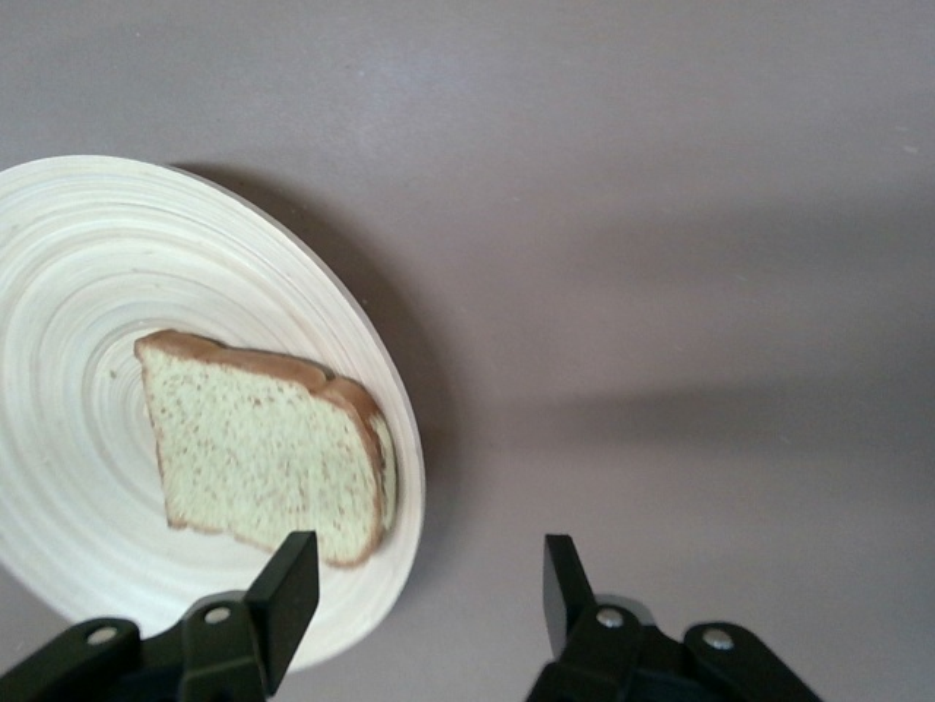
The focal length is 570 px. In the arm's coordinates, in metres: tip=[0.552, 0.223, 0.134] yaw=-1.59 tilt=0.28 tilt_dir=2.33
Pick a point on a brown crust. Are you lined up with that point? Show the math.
Brown crust: pixel (348, 395)
Spot straight below the gripper: (500, 388)
Gap right in the image ≈ -0.063 m
Gap up in the image ≈ 0.011 m
Image right, in the arm's axes = (cos(yaw), sin(yaw)) = (cos(-1.59), sin(-1.59)) = (-0.019, -1.000)
Image up, in the arm's axes = (-sin(yaw), cos(yaw)) = (1.000, -0.019)
Move = gap right × image right + gap up × image up = -0.063 × (-0.019, -1.000) + 0.011 × (1.000, -0.019) = (0.012, 0.063) m
New position = tip + move = (0.552, 0.223) + (0.012, 0.063) = (0.564, 0.286) m
Distance to move = √(0.012² + 0.063²) = 0.064 m
Lined up (within 0.02 m)? 0.064 ≥ 0.02, so no
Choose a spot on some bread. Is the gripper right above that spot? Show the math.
Bread: pixel (273, 446)
Spot straight below the gripper: (500, 388)
Gap right in the image ≈ -0.107 m
Gap up in the image ≈ -0.020 m
Image right, in the arm's axes = (cos(yaw), sin(yaw)) = (cos(-1.59), sin(-1.59)) = (-0.019, -1.000)
Image up, in the arm's axes = (-sin(yaw), cos(yaw)) = (1.000, -0.019)
Move = gap right × image right + gap up × image up = -0.107 × (-0.019, -1.000) + (-0.020) × (1.000, -0.019) = (-0.018, 0.107) m
New position = tip + move = (0.552, 0.223) + (-0.018, 0.107) = (0.534, 0.330) m
Distance to move = √((-0.018)² + 0.107²) = 0.109 m
Lined up (within 0.02 m)? 0.109 ≥ 0.02, so no
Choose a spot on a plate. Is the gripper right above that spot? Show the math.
Plate: pixel (121, 249)
Spot straight below the gripper: (500, 388)
Gap right in the image ≈ -0.187 m
Gap up in the image ≈ 0.073 m
Image right, in the arm's axes = (cos(yaw), sin(yaw)) = (cos(-1.59), sin(-1.59)) = (-0.019, -1.000)
Image up, in the arm's axes = (-sin(yaw), cos(yaw)) = (1.000, -0.019)
Move = gap right × image right + gap up × image up = -0.187 × (-0.019, -1.000) + 0.073 × (1.000, -0.019) = (0.077, 0.186) m
New position = tip + move = (0.552, 0.223) + (0.077, 0.186) = (0.629, 0.409) m
Distance to move = √(0.077² + 0.186²) = 0.201 m
Lined up (within 0.02 m)? 0.201 ≥ 0.02, so no
